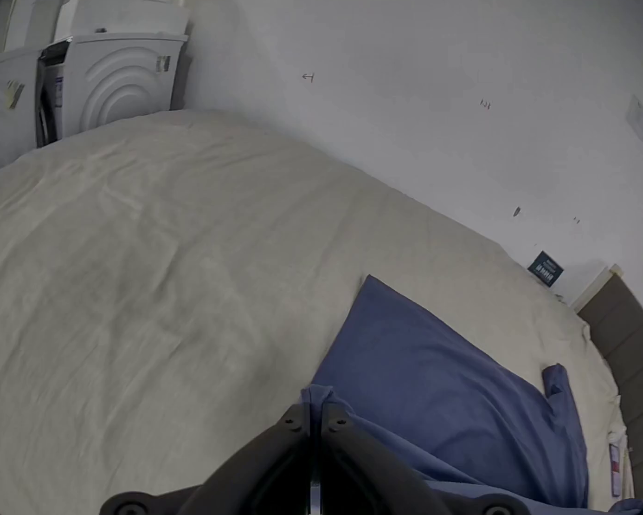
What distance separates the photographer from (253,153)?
2.297 feet

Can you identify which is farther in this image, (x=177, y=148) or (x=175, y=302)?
(x=177, y=148)

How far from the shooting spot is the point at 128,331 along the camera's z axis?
21.9 cm

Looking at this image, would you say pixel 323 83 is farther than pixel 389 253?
Yes

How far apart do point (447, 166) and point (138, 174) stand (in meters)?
0.991

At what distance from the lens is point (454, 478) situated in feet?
0.636

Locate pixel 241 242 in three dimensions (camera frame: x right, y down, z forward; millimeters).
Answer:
(-120, -25, 385)

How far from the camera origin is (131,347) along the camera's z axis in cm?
20.9

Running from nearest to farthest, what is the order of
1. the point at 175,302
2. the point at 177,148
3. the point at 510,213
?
1. the point at 175,302
2. the point at 177,148
3. the point at 510,213

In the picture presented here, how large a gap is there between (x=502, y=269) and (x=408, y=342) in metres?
0.646

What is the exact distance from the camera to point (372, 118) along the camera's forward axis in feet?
3.016

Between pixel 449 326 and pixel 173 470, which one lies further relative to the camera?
pixel 449 326

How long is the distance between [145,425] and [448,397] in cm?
34.9

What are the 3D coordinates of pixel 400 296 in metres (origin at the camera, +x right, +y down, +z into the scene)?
(0.129, 0.062, 0.413)

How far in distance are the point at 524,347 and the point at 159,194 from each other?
31.81 inches

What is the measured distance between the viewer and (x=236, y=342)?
26.1 cm

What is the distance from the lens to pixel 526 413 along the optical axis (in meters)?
0.295

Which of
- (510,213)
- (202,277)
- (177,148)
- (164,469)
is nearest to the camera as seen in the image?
(164,469)

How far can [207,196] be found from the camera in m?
0.452

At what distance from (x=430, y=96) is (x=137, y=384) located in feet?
3.628

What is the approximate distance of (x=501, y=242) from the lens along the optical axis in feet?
3.145

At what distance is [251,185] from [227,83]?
84.7 cm

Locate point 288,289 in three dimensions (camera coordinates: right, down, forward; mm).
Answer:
(-44, 42, 345)
